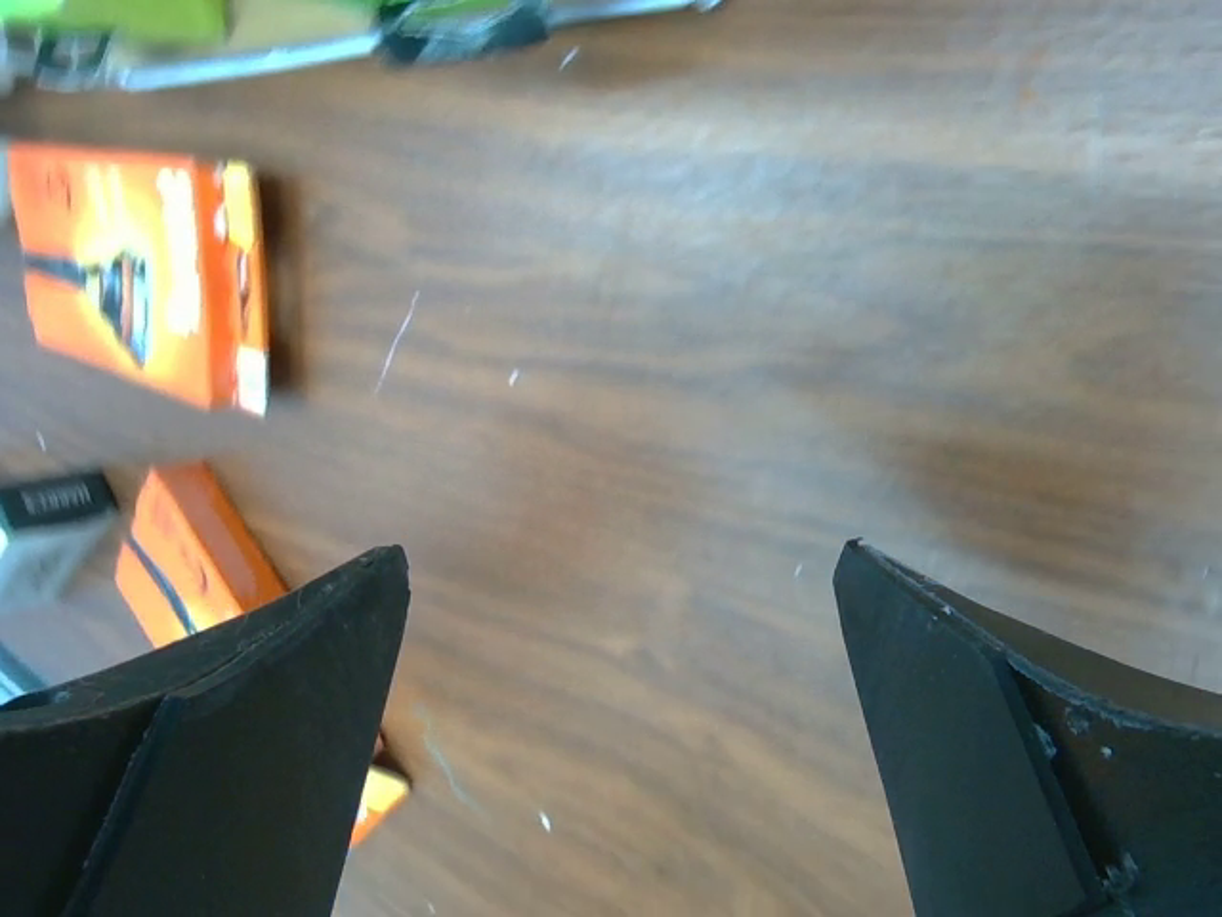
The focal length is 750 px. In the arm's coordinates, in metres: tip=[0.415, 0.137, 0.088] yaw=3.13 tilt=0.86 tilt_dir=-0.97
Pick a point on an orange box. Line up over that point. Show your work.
Orange box: pixel (142, 243)
Spot straight below the gripper: (769, 488)
Gap right in the image ≈ -0.282 m
Gap up in the image ≈ 0.077 m
Image right, in the arm's axes = (cos(yaw), sin(yaw)) = (cos(3.13), sin(3.13)) = (-1.000, 0.012)
Image up, in the arm's axes = (-sin(yaw), cos(yaw)) = (-0.012, -1.000)
Move = gap right × image right + gap up × image up = -0.282 × (-1.000, 0.012) + 0.077 × (-0.012, -1.000) = (0.281, -0.080) m
Target = tip + move = (0.415, 0.137) + (0.281, -0.080) = (0.696, 0.057) m
Length of the move = √(0.281² + (-0.080)²) = 0.292 m
Lined up already (within 0.02 m)? 0.292 ≥ 0.02, so no
